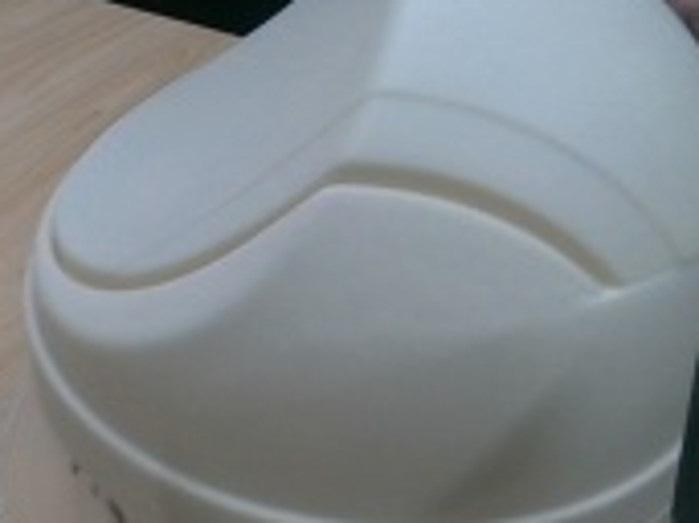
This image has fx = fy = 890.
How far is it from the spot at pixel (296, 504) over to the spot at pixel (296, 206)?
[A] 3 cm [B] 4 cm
B

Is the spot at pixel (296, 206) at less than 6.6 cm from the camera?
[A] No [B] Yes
A

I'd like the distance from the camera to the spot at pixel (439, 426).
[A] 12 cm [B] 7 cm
A

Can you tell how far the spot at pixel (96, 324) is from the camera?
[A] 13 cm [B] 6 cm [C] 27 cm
A

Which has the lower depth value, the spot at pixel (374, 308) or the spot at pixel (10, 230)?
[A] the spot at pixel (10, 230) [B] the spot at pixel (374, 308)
B

